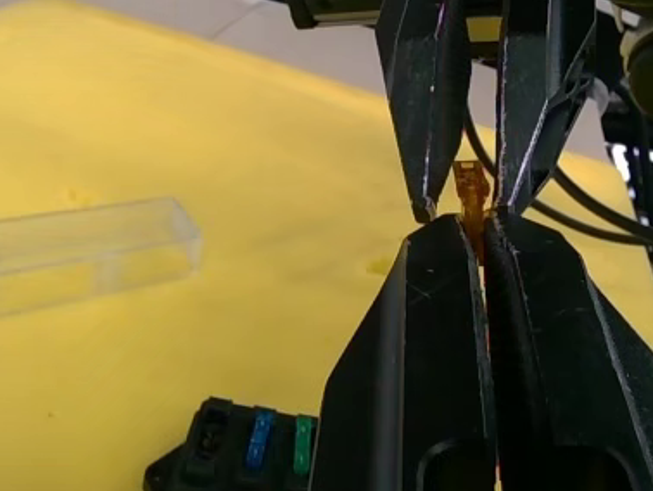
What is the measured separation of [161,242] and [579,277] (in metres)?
0.269

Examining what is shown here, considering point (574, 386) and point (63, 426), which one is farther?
point (63, 426)

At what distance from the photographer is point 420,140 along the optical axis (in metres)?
0.106

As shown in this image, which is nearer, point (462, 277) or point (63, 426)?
point (462, 277)

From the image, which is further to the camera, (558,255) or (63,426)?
(63,426)

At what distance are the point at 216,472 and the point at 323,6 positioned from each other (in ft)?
0.480

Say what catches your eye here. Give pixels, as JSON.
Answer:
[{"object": "clear cover", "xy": [78, 253]}]

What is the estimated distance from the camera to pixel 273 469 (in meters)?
0.219

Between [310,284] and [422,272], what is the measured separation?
0.856ft

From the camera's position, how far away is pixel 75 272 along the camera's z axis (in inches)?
12.20

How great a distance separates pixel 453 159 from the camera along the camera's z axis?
109mm

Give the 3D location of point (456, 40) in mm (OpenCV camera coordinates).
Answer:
(25, -39, 124)

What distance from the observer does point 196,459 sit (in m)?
0.216

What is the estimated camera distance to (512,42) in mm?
112

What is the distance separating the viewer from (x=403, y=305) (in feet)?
0.241

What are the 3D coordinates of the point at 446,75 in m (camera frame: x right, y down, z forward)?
(0.021, -0.029, 0.114)

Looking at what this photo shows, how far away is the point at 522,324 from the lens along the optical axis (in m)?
0.069

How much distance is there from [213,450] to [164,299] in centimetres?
10.4
